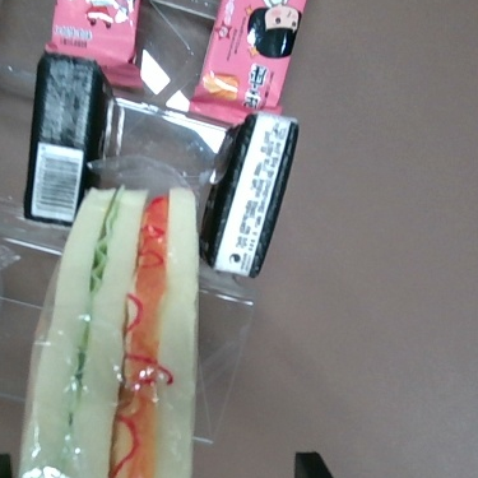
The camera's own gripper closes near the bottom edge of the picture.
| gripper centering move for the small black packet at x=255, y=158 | 3.9 centimetres right, 10.3 centimetres up |
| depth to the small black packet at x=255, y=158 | 22.0 centimetres |
